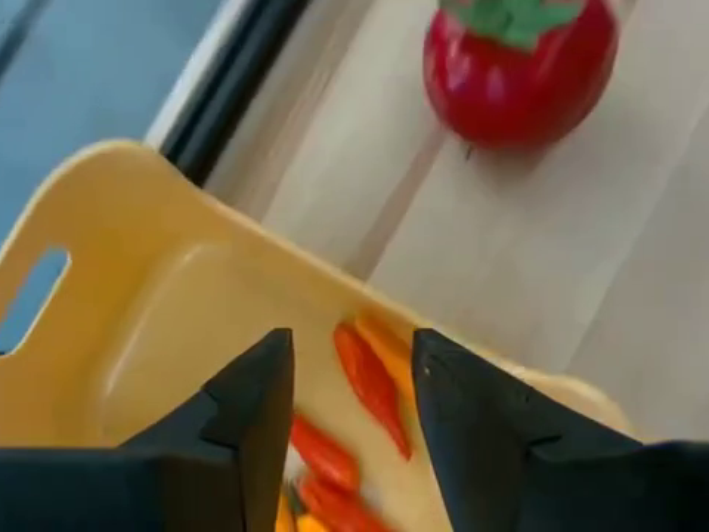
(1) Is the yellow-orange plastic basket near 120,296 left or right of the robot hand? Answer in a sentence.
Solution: Horizontally, the yellow-orange plastic basket near 120,296 is offset from the gripper to the left.
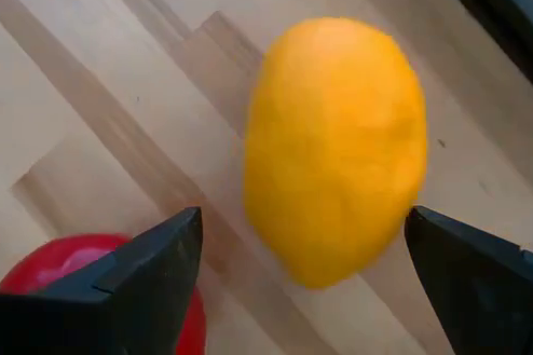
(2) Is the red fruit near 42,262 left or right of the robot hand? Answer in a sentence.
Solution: Horizontally, the red fruit near 42,262 is offset from the gripper to the left.
